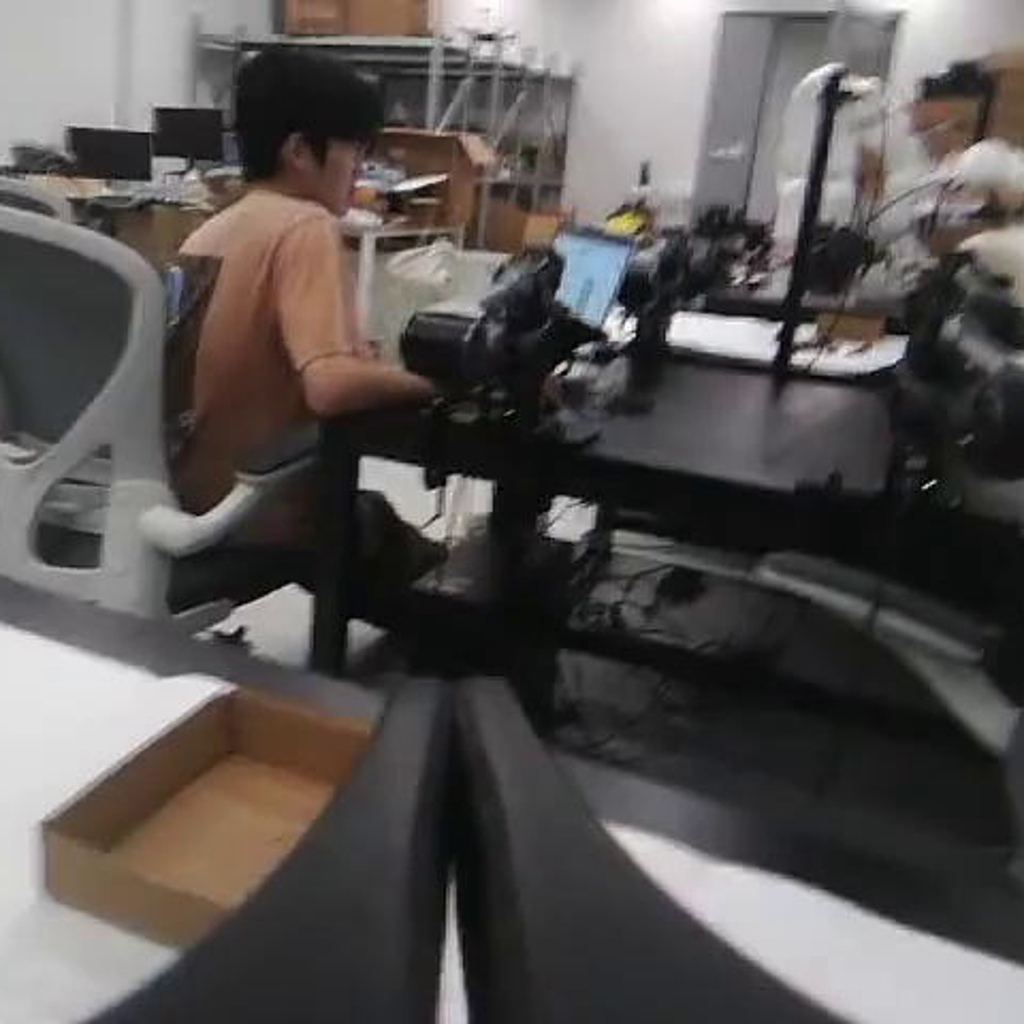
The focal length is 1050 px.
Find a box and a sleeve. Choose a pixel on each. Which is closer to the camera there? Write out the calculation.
Box: pixel (169, 841), depth ≈ 55.9 cm
Sleeve: pixel (312, 286), depth ≈ 156.5 cm
Depths: 55.9 < 156.5
Answer: box
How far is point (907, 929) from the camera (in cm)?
54.1
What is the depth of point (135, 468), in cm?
158.5
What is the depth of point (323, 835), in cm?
8.4
